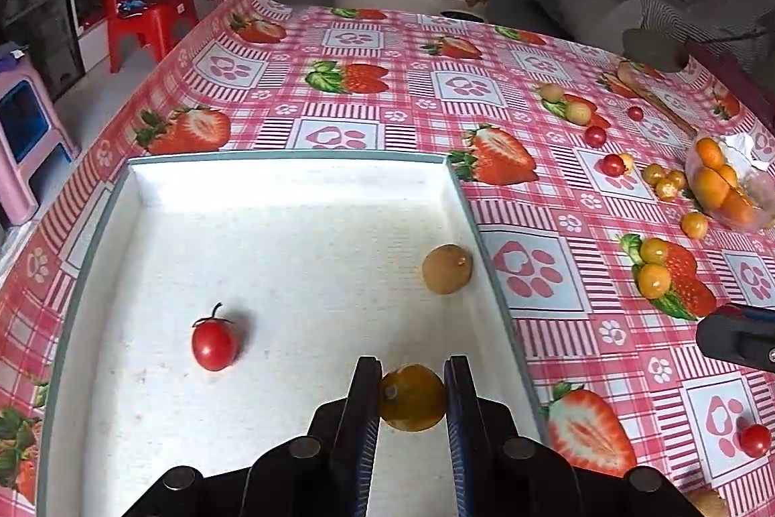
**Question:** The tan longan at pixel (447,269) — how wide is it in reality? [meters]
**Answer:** About 0.028 m

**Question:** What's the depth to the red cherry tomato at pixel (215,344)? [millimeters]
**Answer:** About 165 mm

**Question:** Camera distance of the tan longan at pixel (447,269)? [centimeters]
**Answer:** About 21.5 cm

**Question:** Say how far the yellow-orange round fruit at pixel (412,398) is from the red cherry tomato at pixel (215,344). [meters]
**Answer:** About 0.103 m

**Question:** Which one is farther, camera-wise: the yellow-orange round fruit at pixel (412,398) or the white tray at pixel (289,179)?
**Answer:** The white tray

